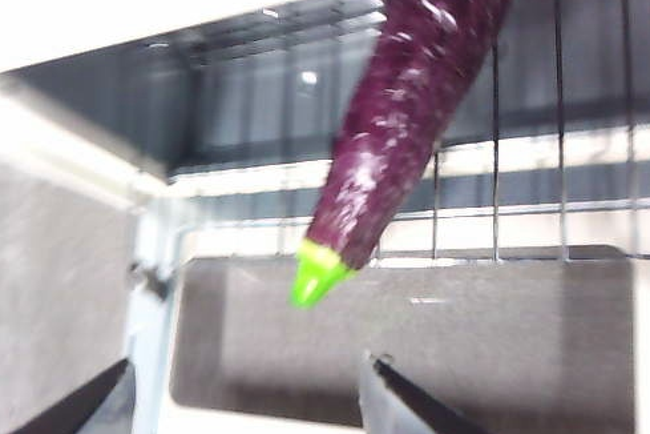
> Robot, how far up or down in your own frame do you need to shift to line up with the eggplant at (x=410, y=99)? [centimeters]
4.7 cm up
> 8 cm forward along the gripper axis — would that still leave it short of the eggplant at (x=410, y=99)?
yes
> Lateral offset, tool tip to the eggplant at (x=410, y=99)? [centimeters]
5.6 cm to the right
